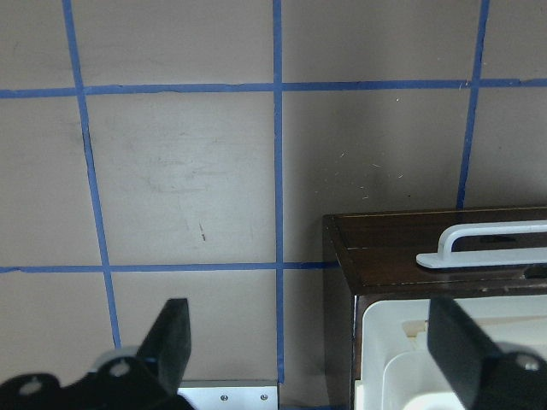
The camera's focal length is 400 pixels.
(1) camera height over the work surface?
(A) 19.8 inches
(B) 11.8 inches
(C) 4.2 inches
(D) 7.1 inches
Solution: A
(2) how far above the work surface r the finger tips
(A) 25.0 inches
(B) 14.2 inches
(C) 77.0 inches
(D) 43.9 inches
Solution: B
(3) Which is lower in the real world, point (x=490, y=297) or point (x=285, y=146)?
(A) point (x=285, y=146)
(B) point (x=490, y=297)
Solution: A
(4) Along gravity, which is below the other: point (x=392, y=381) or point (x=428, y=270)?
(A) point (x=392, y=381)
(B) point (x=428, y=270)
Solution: B
